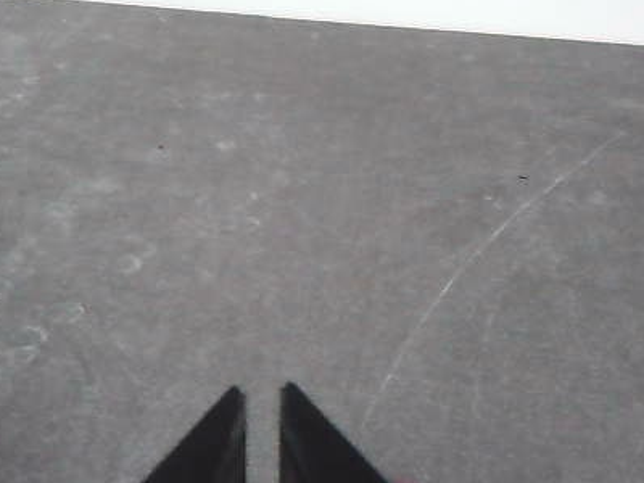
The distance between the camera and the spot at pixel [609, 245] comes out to 41.5 centimetres.
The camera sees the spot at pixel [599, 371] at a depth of 32.6 centimetres.
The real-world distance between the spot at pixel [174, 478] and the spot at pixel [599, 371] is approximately 27.5 centimetres.
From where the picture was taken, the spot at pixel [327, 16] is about 69.5 centimetres away.
